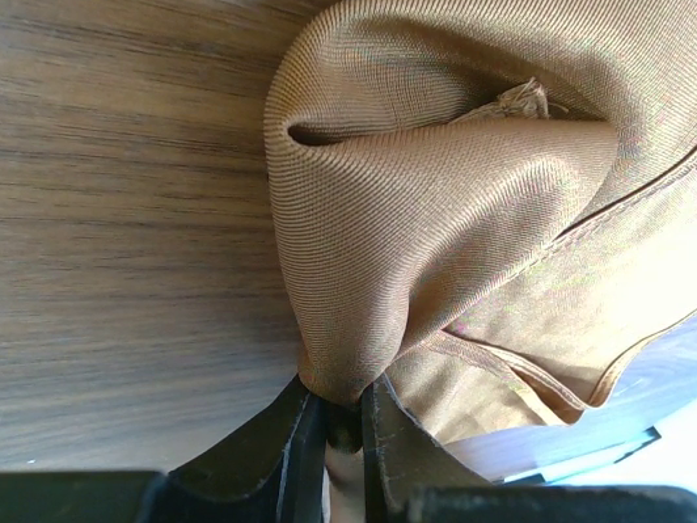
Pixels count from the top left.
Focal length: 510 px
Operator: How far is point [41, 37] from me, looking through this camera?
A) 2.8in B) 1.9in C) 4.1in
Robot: A)
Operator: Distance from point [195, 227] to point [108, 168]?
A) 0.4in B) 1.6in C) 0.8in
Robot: C)
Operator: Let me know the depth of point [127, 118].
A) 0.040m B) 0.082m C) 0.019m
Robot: B)
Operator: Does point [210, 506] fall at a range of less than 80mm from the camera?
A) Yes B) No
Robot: A)
